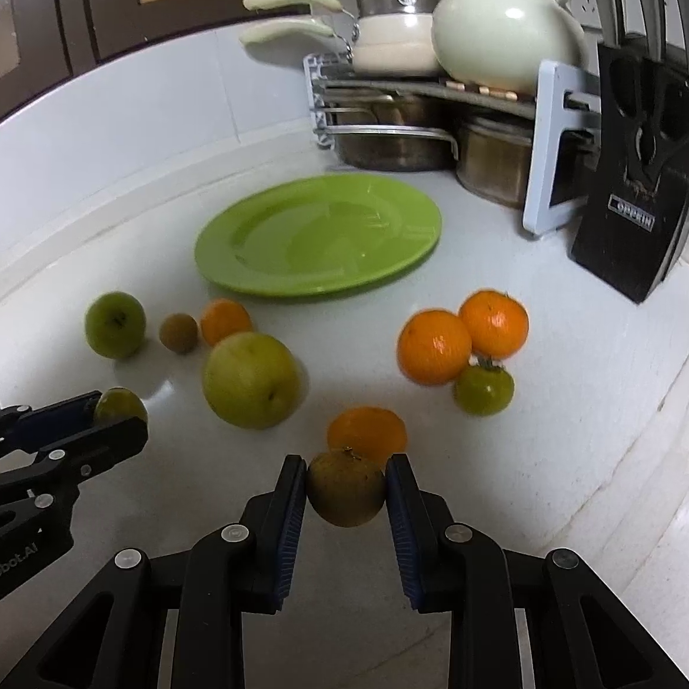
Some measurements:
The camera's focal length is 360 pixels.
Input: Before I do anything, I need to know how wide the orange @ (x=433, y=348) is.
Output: Roughly 38 millimetres
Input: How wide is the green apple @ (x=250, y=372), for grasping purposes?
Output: Roughly 48 millimetres
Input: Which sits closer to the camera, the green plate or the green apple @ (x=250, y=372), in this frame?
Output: The green apple
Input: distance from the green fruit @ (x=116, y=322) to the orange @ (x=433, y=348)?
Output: Roughly 207 millimetres
